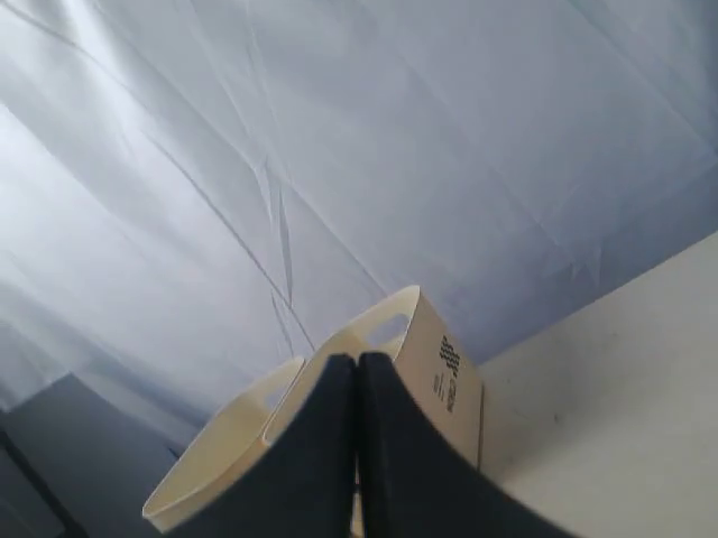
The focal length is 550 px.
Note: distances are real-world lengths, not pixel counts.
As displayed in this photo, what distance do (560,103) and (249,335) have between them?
0.611m

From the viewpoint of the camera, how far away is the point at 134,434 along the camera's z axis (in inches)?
47.63

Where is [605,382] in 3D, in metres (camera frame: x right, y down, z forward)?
(0.236, 0.131, 0.530)

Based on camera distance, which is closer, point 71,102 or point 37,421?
point 71,102

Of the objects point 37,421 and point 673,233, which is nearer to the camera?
point 673,233

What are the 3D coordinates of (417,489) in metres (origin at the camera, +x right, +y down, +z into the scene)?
(0.007, 0.030, 0.069)

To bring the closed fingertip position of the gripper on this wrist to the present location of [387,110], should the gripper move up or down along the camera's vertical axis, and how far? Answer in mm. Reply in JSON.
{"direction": "up", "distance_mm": 219}

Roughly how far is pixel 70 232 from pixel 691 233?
3.119ft

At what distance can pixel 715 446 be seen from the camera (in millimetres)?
391

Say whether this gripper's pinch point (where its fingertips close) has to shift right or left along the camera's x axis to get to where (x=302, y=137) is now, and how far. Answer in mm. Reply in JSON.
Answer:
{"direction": "left", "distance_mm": 79}

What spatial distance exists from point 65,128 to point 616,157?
806 mm

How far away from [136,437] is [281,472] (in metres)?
1.294

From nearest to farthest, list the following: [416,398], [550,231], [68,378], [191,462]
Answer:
[416,398], [191,462], [550,231], [68,378]

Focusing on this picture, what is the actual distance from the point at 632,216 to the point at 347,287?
1.378 feet

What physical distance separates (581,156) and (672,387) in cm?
36.9

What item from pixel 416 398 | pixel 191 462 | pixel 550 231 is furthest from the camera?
pixel 550 231

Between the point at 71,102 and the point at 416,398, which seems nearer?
the point at 416,398

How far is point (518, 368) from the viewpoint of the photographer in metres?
0.659

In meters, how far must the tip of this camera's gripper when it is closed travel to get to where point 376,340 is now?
0.684

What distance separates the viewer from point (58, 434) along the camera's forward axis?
4.028 ft

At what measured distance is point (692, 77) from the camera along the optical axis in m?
0.687

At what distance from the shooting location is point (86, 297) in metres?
0.983

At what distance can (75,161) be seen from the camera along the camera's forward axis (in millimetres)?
886

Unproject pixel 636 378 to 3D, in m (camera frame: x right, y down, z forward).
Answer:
(0.254, 0.121, 0.507)

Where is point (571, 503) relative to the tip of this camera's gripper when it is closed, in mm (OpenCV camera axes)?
(167, 169, 313)

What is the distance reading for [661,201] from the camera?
2.445 feet

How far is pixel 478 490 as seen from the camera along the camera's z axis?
2.70 inches
